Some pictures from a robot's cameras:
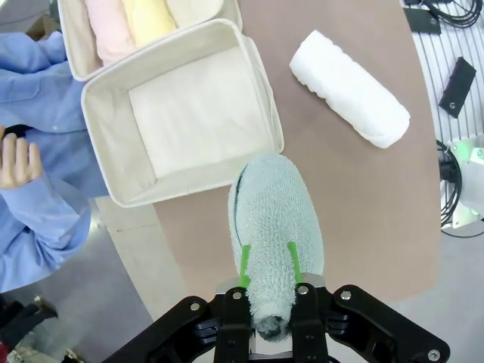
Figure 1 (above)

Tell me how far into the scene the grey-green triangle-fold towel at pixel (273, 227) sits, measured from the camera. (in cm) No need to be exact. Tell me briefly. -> About 15 centimetres.
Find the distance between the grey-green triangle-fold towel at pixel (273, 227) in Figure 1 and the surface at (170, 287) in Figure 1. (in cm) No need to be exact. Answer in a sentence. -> I'd say 187 centimetres.
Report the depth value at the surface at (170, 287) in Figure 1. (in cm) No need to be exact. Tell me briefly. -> Maybe 181 centimetres.
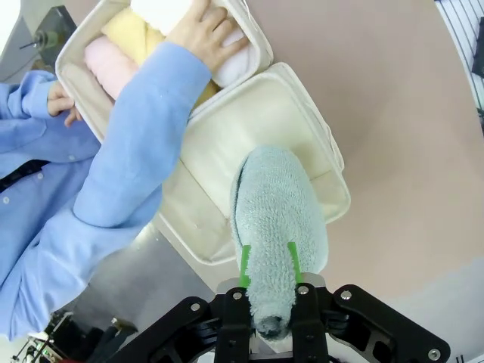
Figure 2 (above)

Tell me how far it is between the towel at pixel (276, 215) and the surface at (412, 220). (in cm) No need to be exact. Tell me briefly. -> Best guess: 48 centimetres.
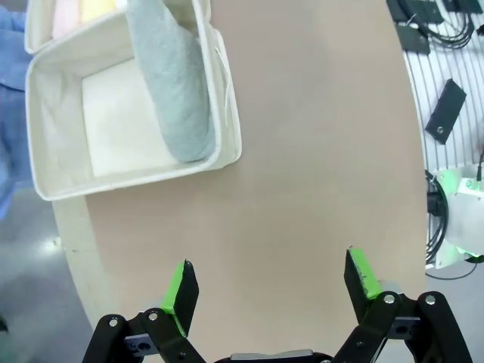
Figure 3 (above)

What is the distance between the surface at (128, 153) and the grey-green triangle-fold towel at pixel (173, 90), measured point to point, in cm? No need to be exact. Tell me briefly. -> ~17 centimetres
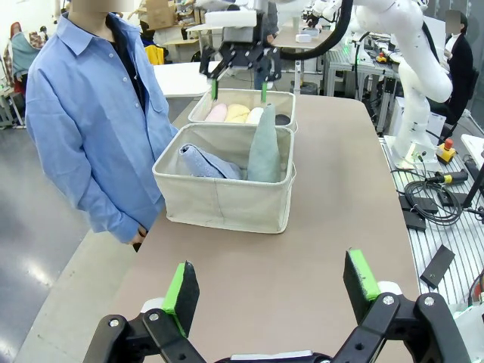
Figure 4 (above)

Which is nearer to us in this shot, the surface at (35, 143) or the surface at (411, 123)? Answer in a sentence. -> The surface at (35, 143) is nearer.
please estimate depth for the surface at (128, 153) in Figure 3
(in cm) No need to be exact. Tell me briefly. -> Looks like 43 centimetres.
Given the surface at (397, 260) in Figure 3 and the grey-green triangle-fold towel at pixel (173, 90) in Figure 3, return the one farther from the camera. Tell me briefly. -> Looks like the surface at (397, 260) in Figure 3.
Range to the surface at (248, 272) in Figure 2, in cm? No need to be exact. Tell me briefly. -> Estimated at 12 centimetres.
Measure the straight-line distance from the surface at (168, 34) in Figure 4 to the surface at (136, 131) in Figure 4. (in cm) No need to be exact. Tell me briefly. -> Estimated: 423 centimetres.
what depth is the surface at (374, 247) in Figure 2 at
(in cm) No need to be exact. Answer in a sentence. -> Its depth is about 54 centimetres.
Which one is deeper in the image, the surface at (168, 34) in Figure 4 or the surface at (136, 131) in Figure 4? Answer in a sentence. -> I'd go with the surface at (168, 34) in Figure 4.
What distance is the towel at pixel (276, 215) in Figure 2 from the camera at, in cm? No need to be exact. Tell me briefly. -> 16 centimetres, roughly.
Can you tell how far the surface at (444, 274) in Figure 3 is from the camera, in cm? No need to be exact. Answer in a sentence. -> Its depth is about 53 centimetres.
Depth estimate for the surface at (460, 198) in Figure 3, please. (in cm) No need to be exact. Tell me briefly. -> Maybe 46 centimetres.
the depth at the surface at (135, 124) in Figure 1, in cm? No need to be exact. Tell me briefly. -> About 52 centimetres from the camera.
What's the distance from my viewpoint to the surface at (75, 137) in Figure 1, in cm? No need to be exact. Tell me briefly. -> Close to 52 centimetres.
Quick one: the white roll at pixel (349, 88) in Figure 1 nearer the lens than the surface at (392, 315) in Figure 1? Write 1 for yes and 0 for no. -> 0
